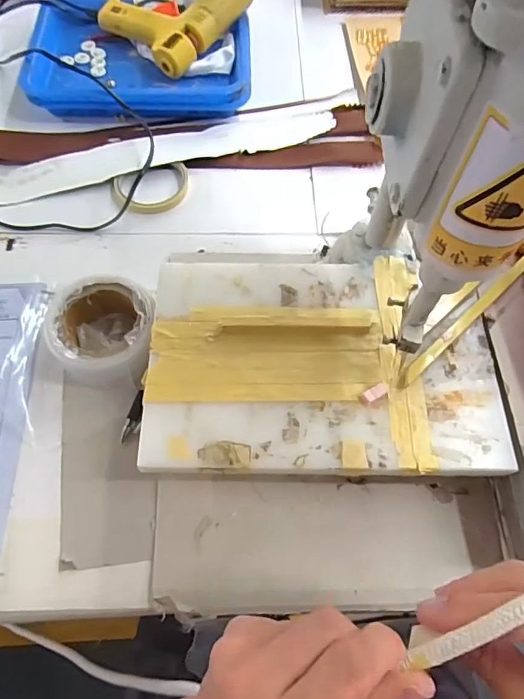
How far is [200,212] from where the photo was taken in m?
0.56

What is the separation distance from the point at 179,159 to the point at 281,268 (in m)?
0.23

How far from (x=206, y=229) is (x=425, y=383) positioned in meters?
0.30

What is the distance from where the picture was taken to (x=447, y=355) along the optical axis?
418 mm

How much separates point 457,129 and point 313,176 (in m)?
0.38

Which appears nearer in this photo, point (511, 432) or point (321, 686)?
point (321, 686)

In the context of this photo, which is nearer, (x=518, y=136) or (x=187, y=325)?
(x=518, y=136)

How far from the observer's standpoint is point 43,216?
55.0 cm

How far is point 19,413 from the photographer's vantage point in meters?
0.44

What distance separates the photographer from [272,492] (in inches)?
16.45

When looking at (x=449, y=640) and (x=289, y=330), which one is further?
(x=289, y=330)

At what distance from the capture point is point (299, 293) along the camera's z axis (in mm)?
445

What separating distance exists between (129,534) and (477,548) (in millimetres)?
298

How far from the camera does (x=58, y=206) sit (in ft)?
1.83

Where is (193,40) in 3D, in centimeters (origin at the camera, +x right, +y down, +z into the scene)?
(-8.8, -39.1, 62.5)

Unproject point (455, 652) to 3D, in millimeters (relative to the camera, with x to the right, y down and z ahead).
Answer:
(83, 129, 199)

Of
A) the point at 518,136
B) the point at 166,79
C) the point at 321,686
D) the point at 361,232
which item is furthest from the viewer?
the point at 166,79

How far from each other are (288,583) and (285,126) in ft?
1.74

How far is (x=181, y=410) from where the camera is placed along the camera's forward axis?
38.9 cm

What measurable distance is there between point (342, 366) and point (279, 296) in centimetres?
9.0

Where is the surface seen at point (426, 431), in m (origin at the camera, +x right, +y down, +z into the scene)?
(0.133, 0.067, 0.386)

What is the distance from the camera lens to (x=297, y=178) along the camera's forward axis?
1.942 feet

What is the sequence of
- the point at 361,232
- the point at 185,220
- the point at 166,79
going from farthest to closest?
the point at 166,79
the point at 185,220
the point at 361,232
